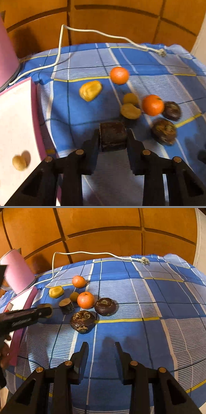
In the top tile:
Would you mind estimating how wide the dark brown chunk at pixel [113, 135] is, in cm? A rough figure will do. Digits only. 3
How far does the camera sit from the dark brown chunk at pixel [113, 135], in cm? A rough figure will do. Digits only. 11
